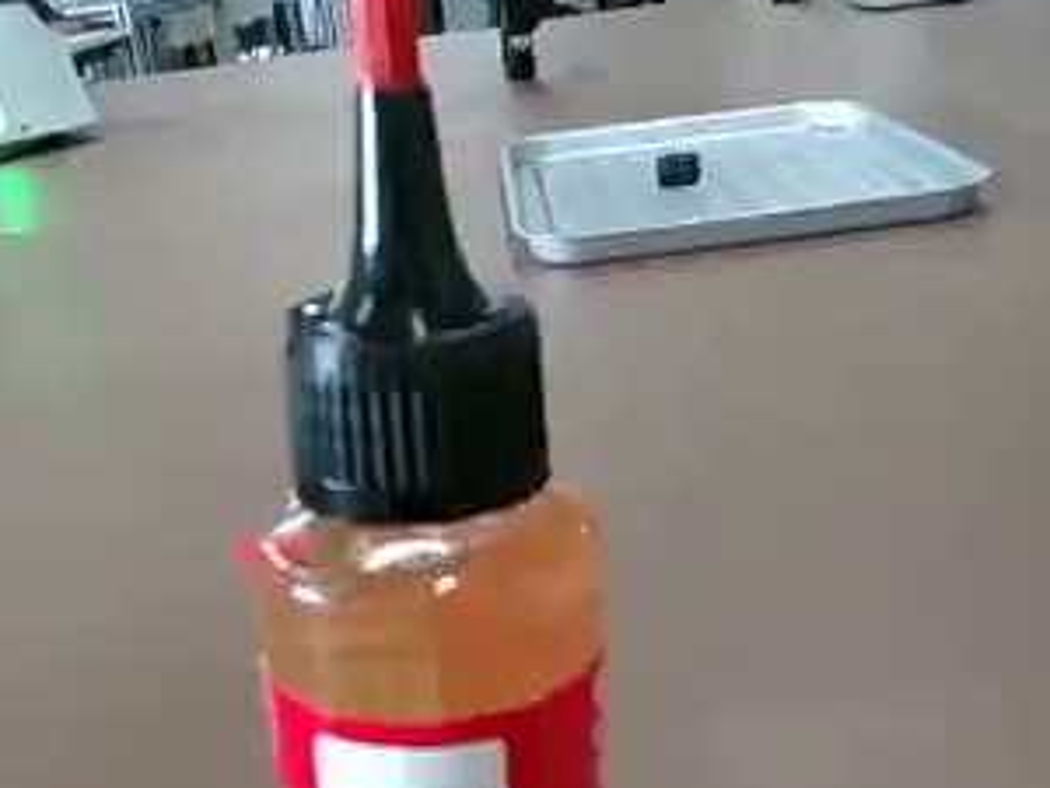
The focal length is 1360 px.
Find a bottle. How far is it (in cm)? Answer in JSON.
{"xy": [425, 586], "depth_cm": 11.0}
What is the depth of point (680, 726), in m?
0.239
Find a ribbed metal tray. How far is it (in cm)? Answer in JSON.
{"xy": [799, 169], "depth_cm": 65.6}
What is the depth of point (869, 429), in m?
0.355
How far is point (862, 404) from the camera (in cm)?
37.2
